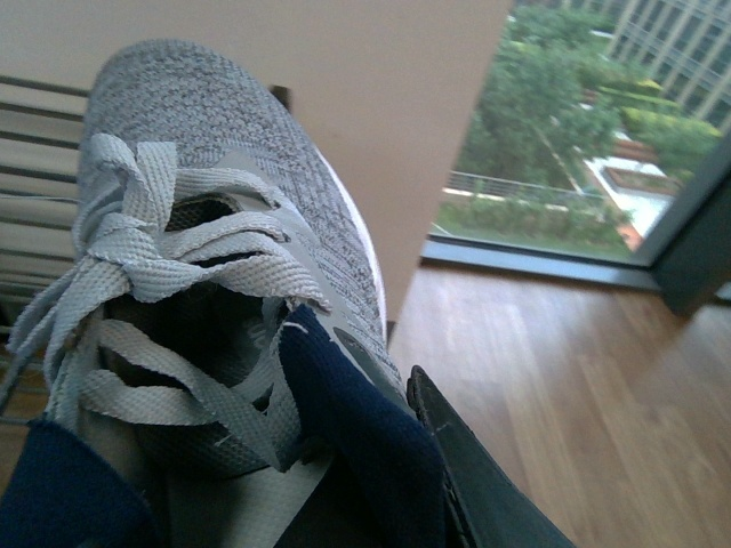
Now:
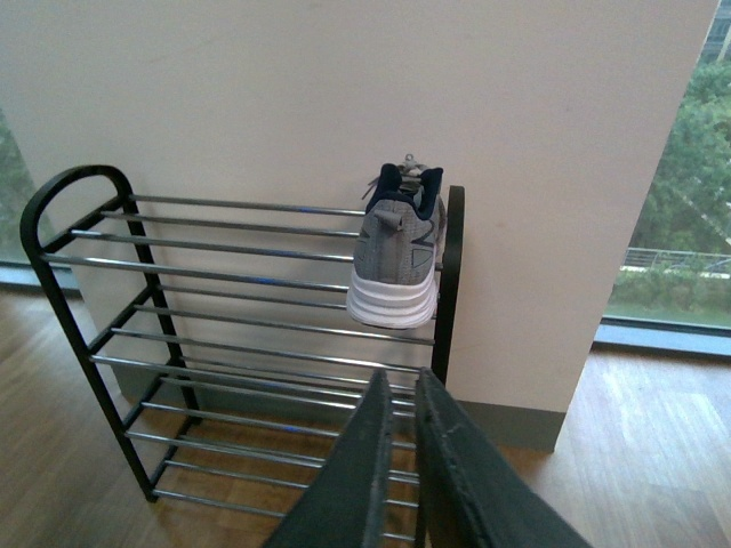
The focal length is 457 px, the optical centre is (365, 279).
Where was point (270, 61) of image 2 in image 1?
out of view
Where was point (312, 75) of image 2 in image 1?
out of view
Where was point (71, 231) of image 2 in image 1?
out of view
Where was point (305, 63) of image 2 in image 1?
out of view
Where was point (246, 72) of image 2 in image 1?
out of view
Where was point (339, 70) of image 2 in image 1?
out of view
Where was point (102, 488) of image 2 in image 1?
out of view
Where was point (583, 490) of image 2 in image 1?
hidden
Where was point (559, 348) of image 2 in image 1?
[395, 262]
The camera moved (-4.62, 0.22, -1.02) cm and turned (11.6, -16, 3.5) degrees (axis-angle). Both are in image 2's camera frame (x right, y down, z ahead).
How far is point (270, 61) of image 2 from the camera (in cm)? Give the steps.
Same point in image 1: out of view, so can't triangulate
Estimated depth ~ 52.5 cm
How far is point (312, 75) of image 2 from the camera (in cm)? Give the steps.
Same point in image 1: out of view, so can't triangulate
Estimated depth ~ 52.6 cm
